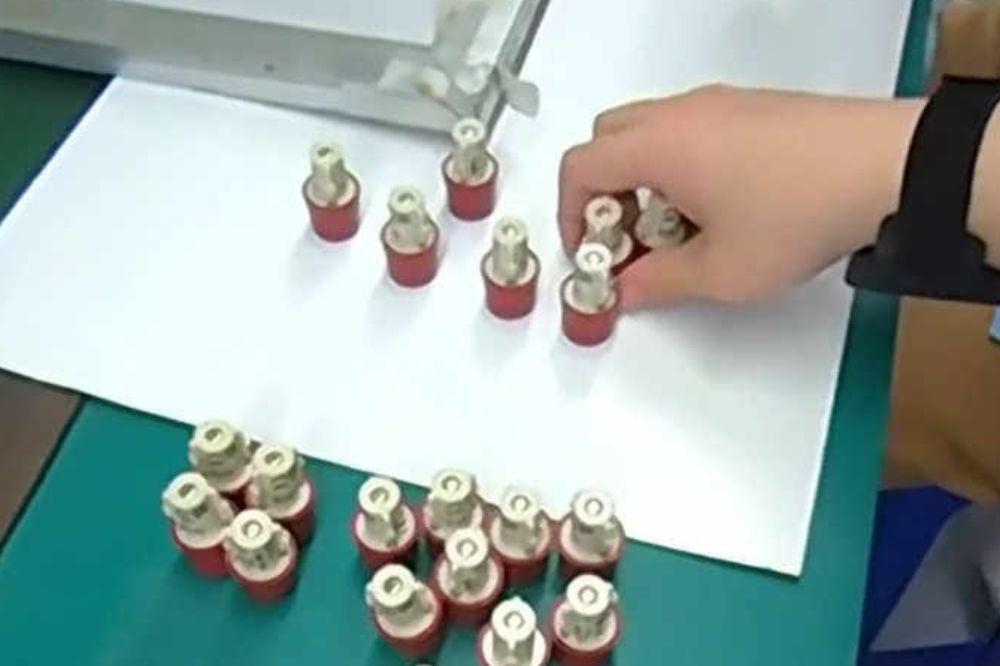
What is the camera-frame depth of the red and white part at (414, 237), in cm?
46.6
